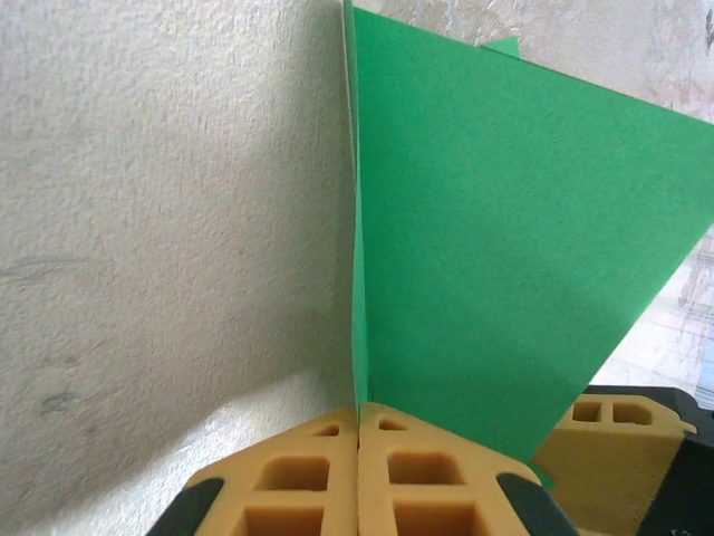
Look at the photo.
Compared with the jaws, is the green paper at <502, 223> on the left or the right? Right
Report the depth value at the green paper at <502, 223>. Around 3.9 inches
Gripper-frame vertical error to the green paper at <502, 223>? Up by 1.5 inches
